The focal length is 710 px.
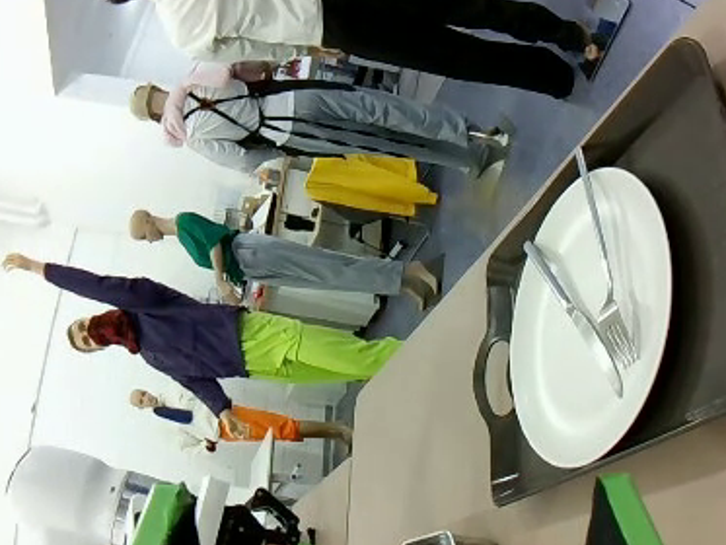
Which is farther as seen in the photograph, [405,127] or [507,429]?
[405,127]

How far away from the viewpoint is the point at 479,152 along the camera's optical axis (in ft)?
9.39

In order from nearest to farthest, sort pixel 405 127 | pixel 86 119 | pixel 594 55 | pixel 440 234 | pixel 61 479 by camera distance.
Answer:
pixel 61 479 < pixel 594 55 < pixel 405 127 < pixel 440 234 < pixel 86 119

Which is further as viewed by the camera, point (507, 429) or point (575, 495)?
point (507, 429)

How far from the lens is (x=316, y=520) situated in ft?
8.59

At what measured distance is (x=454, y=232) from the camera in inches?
135.19

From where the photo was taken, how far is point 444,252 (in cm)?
351.8

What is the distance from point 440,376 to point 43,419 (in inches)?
176.28

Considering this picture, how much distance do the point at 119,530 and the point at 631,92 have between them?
24.73 inches

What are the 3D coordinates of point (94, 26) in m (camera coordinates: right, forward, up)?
(-1.685, 4.032, 1.544)

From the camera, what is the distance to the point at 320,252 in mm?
3524

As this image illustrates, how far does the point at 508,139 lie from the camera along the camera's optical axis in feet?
9.54

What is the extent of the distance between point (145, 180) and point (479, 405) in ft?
14.86

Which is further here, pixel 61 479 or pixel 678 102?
pixel 61 479

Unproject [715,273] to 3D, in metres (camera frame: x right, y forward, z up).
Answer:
(0.242, 0.447, 0.001)

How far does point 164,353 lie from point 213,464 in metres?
2.16

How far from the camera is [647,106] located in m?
0.54

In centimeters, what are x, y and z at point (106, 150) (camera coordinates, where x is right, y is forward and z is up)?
(-177.9, 463.8, 85.0)

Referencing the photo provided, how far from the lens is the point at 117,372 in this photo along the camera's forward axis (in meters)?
5.01

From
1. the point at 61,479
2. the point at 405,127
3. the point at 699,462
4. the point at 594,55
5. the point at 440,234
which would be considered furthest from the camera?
the point at 440,234

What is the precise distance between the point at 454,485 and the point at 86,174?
4.61 meters

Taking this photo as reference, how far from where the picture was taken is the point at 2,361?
4.67 metres

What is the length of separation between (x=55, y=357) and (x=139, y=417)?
772 mm
